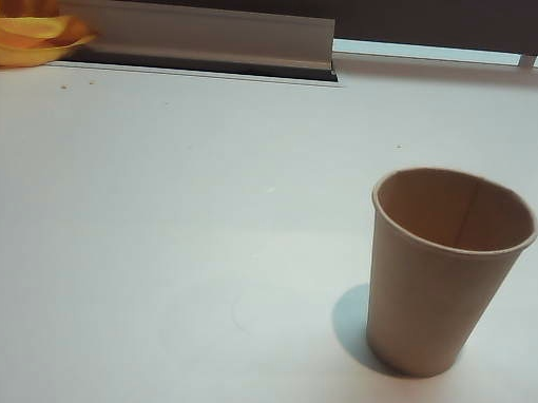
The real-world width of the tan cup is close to 6.2 cm.
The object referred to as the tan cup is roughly 10.6 cm long.
